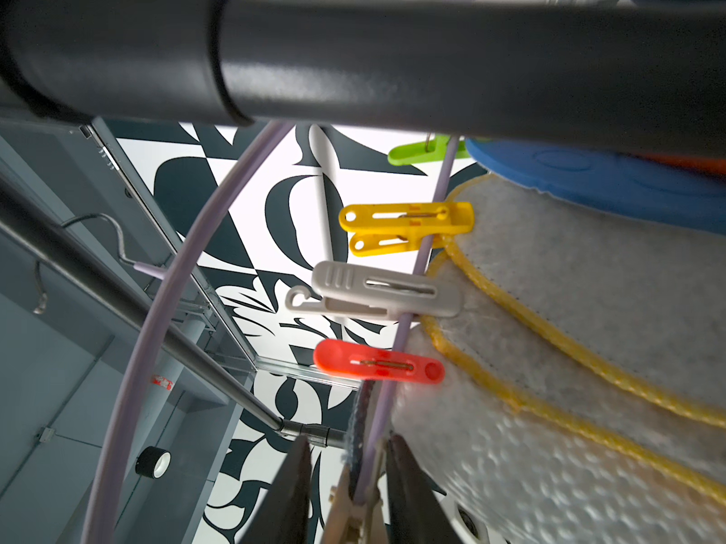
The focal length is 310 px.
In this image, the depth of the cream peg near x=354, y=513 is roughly 3.6 in.
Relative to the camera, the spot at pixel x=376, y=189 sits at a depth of 16.4 in.
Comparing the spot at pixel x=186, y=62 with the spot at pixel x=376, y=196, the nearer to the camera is the spot at pixel x=186, y=62.
